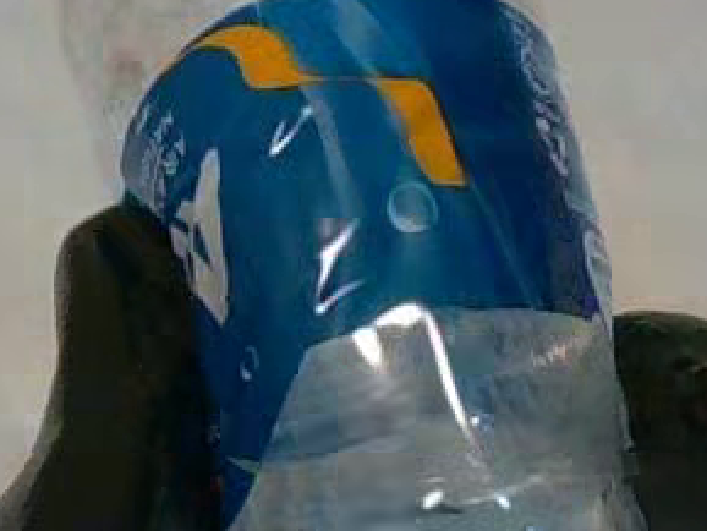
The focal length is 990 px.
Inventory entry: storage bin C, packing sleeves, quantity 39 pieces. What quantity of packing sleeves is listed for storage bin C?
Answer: The entry lists 39 pieces.
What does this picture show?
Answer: A clear plastic item with a blue, orange and white label, like a bottle, sits between two dark gripper fingers against a pale background.
How far is point (179, 436) from me, looking through this camera (centimeters)? Leave out the unit.
Answer: 7.1
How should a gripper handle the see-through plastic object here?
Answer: Grip it gently but firmly from both sides so the thin plastic isn't crushed.
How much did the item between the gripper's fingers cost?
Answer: Can't tell from the photo.
Need depth of the blue label @ (363, 233) from the camera. [centimeters] Leave out the unit.
Answer: 7.6
